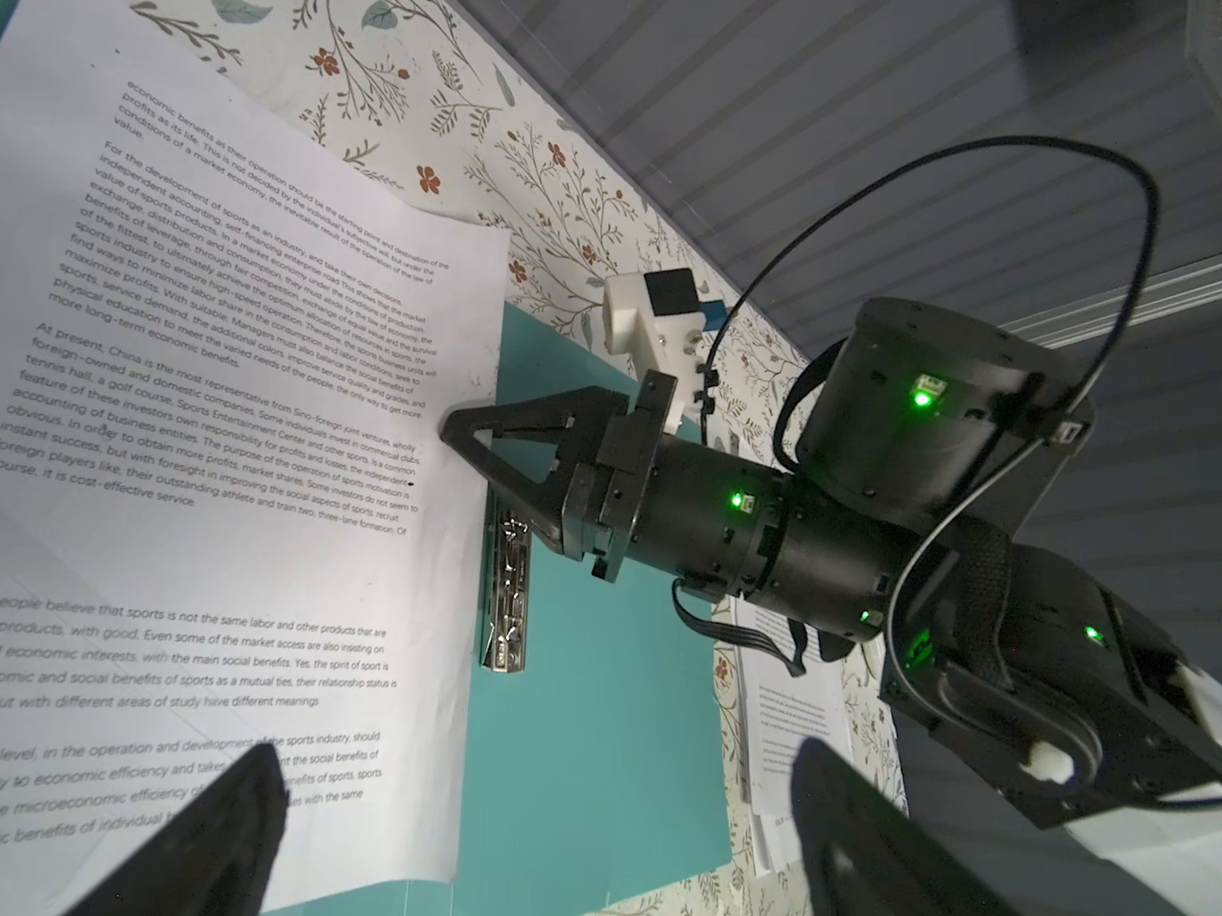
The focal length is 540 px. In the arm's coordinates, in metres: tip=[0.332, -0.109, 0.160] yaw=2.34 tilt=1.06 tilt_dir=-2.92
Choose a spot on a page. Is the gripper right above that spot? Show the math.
Page: at (129, 512)
Spot straight below the gripper: (256, 735)
Gap right in the image ≈ -0.053 m
Gap up in the image ≈ 0.068 m
Image right, in the arm's axes = (cos(yaw), sin(yaw)) = (cos(2.34), sin(2.34)) = (-0.696, 0.718)
Image up, in the arm's axes = (-sin(yaw), cos(yaw)) = (-0.718, -0.696)
Move = gap right * image right + gap up * image up = -0.053 * (-0.696, 0.718) + 0.068 * (-0.718, -0.696) = (-0.012, -0.085) m
New position = tip + move = (0.332, -0.109) + (-0.012, -0.085) = (0.320, -0.194) m
Length of the move = sqrt((-0.012)^2 + (-0.085)^2) = 0.086 m
Lined up (within 0.02 m)? 0.086 >= 0.02, so no
